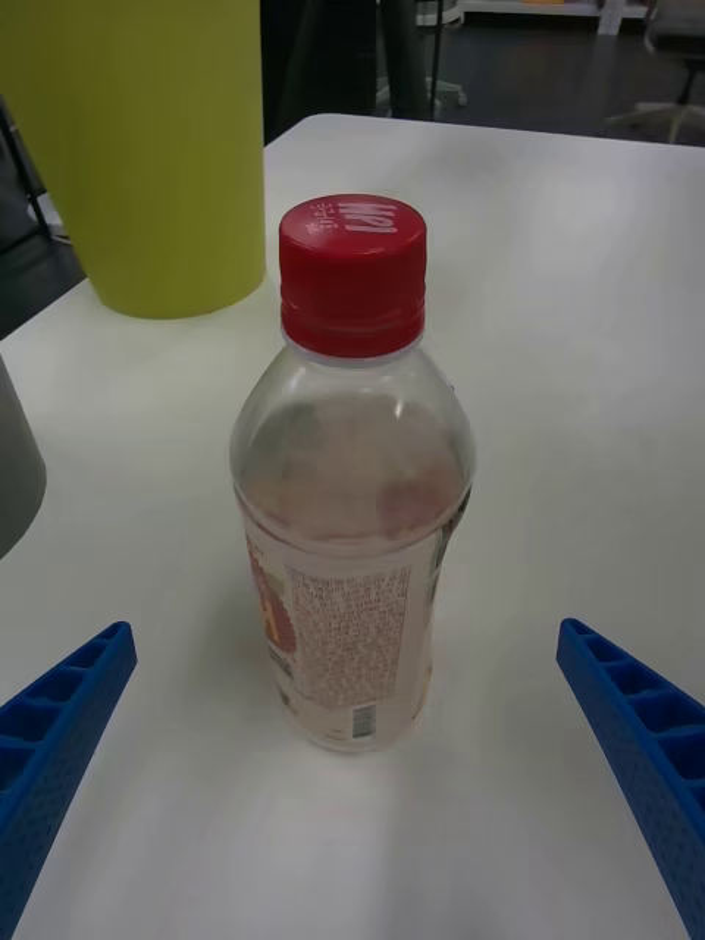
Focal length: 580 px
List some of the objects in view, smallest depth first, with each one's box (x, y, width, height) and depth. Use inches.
1. plastic bottle: [231, 195, 243, 556], 5.3 in
2. yellow-green bucket: [0, 0, 264, 317], 14.6 in

